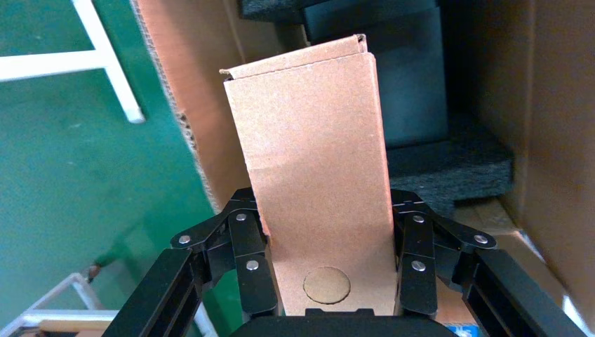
Between the small cardboard box at (312, 168) and the point at (423, 265), the distance is 5.1 centimeters.
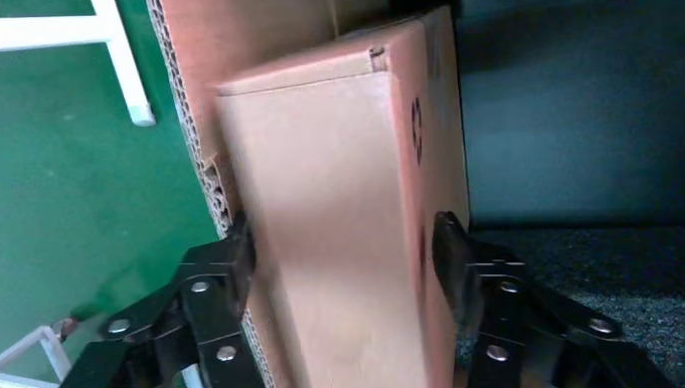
Between the point at (635, 254) and the point at (169, 209), the distance is 147.0 centimeters.
